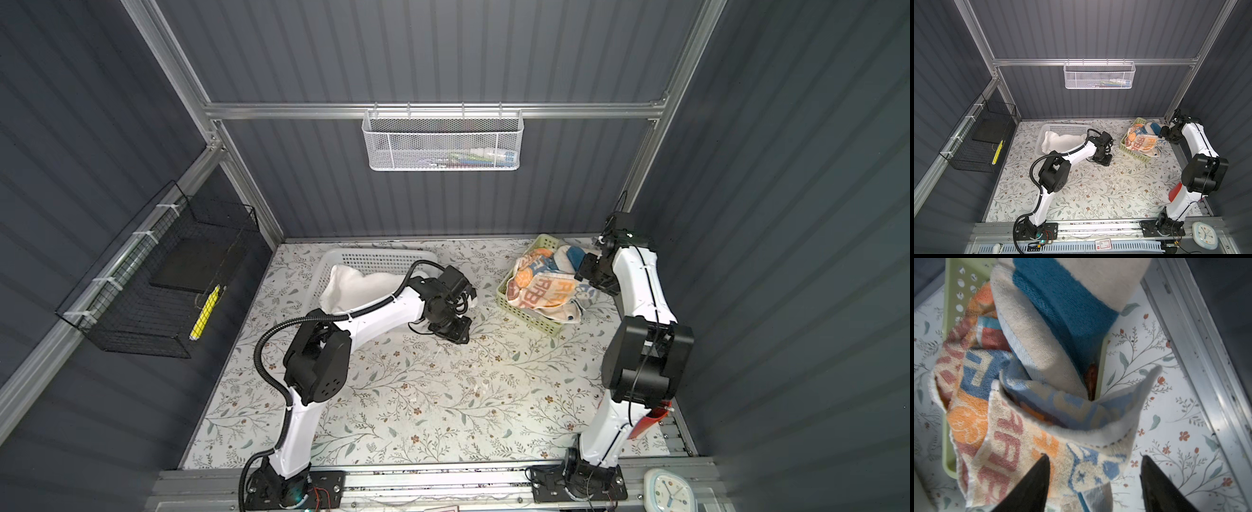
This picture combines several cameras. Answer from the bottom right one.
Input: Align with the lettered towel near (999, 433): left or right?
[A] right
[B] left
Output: B
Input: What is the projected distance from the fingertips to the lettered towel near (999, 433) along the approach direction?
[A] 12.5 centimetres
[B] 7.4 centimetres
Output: B
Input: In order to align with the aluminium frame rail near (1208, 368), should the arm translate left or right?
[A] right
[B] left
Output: A
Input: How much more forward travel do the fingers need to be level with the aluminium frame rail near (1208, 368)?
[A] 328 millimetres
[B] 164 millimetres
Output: B
